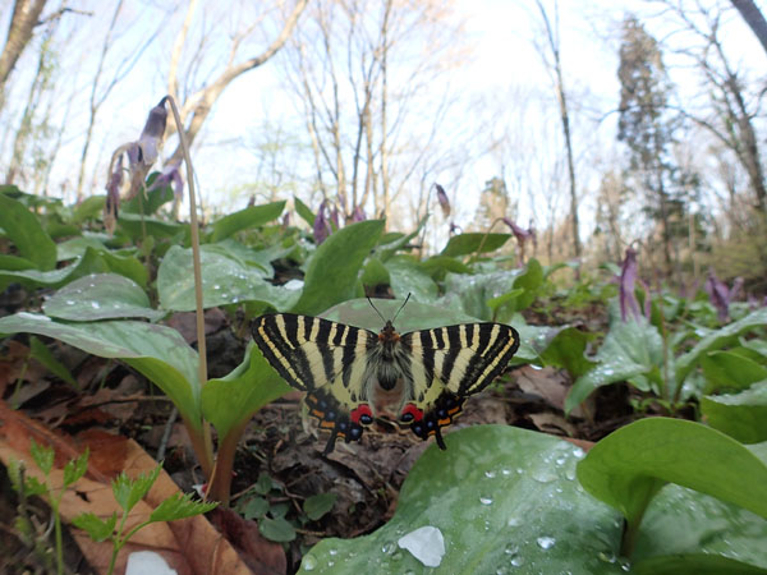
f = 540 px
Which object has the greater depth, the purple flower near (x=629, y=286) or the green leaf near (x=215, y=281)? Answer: purple flower
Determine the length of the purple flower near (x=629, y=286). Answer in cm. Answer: 3.6
